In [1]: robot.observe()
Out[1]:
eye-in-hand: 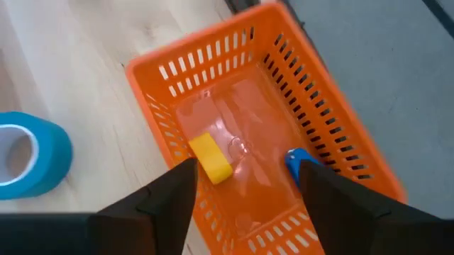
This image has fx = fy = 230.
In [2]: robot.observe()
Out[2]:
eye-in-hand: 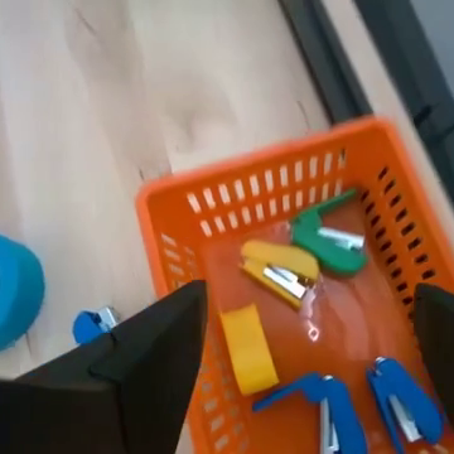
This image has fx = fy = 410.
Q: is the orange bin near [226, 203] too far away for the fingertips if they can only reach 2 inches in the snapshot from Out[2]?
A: Yep.
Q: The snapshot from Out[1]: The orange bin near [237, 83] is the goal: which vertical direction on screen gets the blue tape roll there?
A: Up.
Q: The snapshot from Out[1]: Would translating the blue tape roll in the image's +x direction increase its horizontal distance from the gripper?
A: Nope.
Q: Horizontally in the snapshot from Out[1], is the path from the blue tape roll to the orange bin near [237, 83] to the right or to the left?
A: Right.
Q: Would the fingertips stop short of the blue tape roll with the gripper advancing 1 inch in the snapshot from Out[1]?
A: Yep.
